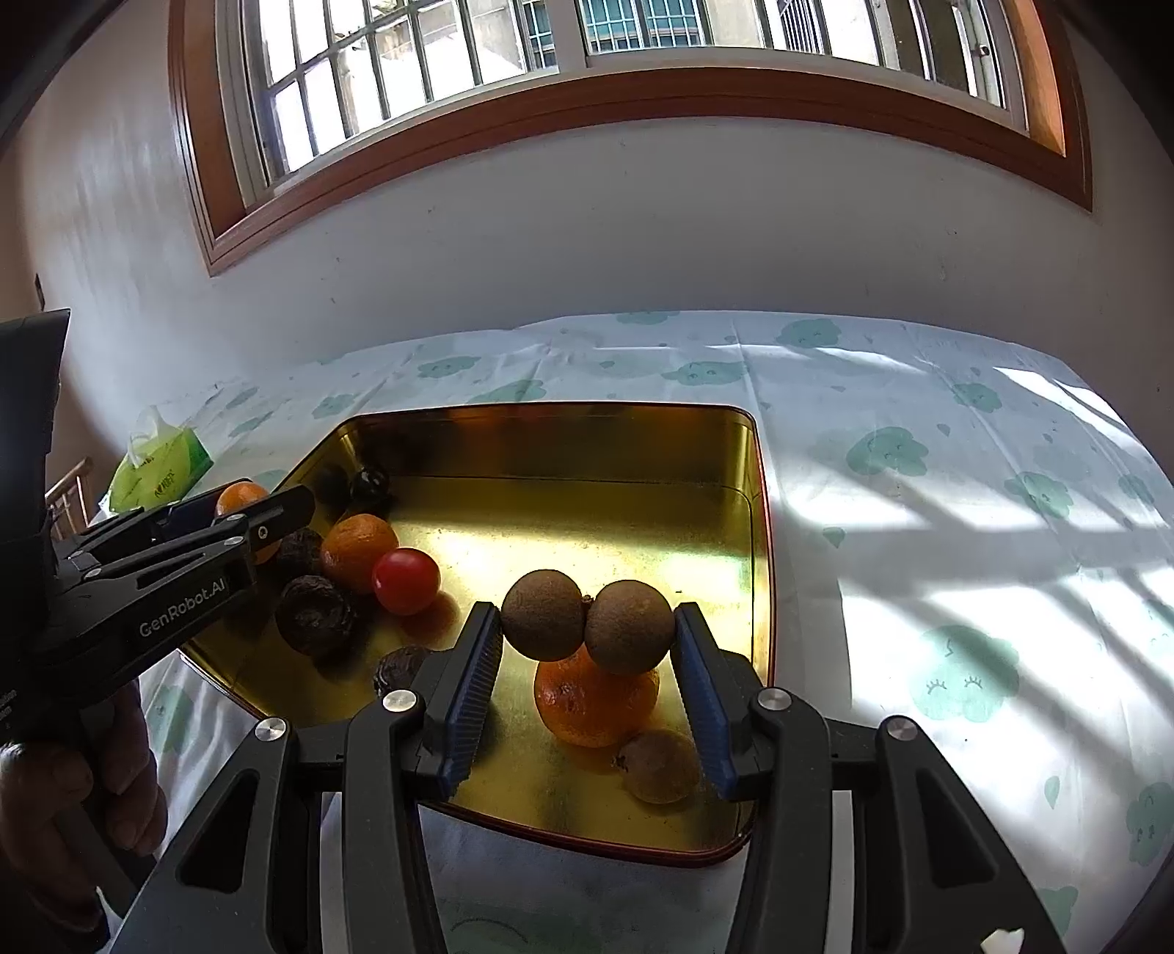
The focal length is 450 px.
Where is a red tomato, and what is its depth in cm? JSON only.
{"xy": [405, 577], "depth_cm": 17.8}
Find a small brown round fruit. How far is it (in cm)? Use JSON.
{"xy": [629, 634], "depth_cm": 10.4}
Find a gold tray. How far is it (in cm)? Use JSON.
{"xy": [601, 494], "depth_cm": 23.2}
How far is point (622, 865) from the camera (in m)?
0.10
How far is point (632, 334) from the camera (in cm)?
38.8
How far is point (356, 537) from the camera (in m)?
0.19
